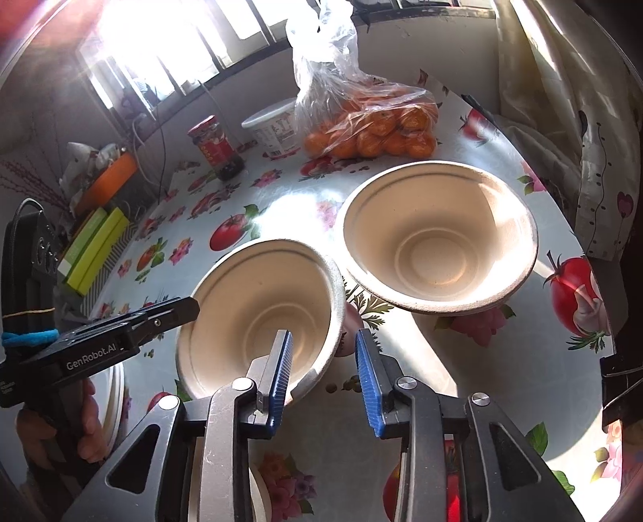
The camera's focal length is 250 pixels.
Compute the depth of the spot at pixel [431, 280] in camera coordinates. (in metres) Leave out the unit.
0.166
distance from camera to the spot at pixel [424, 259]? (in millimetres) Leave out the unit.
177
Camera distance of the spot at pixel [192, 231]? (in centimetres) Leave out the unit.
38.0
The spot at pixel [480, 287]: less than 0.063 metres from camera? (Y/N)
N.
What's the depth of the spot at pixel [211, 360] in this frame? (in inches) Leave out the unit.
6.5
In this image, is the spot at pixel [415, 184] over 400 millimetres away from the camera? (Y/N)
N.
